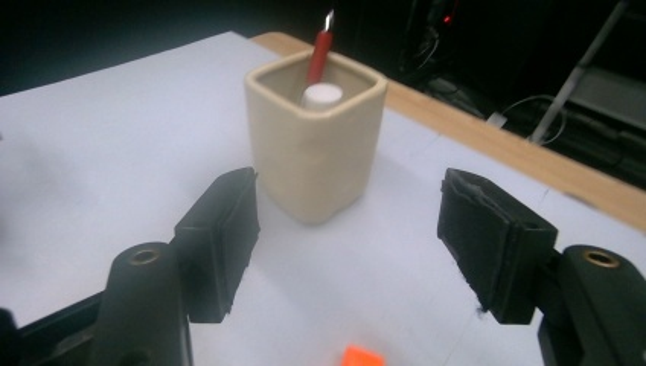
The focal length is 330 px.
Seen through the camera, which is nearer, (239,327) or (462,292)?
(239,327)

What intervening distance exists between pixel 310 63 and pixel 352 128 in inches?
2.88

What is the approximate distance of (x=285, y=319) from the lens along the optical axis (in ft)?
0.710

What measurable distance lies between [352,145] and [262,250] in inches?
4.14

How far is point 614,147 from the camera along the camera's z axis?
1.584 metres

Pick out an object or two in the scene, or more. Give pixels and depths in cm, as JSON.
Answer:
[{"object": "cream cup", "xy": [317, 150], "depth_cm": 21.1}]

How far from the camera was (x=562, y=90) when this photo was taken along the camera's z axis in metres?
1.329

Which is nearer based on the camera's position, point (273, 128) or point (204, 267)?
point (204, 267)

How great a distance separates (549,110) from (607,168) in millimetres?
404

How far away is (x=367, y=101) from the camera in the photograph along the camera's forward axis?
0.216 metres

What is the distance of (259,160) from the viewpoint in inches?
10.33

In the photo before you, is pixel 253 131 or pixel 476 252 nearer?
pixel 476 252

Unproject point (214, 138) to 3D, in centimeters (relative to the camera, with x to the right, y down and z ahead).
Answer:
(-11.4, -4.7, 34.9)

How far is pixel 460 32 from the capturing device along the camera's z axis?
1782mm

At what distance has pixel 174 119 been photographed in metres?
0.369

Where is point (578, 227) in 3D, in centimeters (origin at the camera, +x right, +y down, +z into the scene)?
(22.4, 4.0, 28.7)

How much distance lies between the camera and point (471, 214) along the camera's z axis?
0.084 meters

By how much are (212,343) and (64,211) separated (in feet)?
0.578
